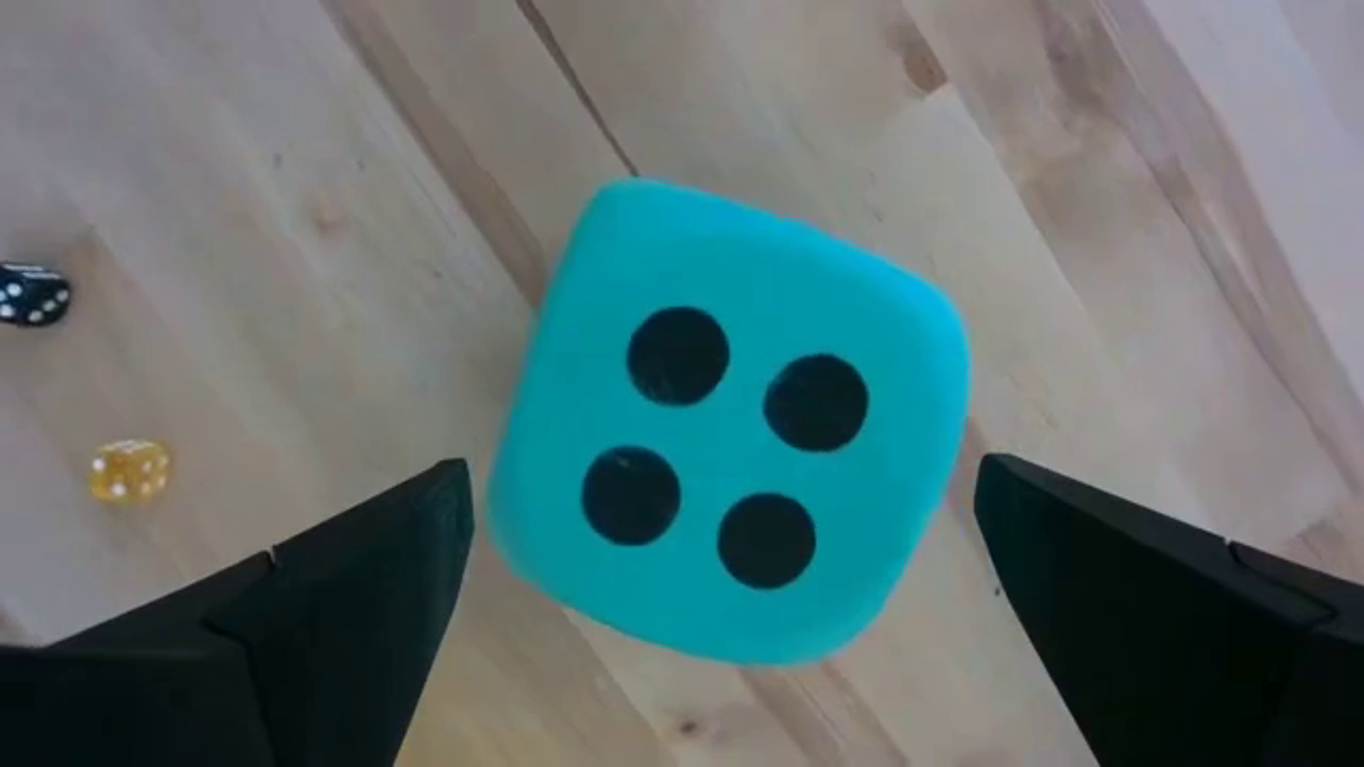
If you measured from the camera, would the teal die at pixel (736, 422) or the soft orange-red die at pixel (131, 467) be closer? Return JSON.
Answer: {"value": "teal die"}
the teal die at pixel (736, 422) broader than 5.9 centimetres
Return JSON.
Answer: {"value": true}
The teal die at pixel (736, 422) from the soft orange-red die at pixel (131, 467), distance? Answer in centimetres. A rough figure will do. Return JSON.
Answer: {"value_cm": 18}
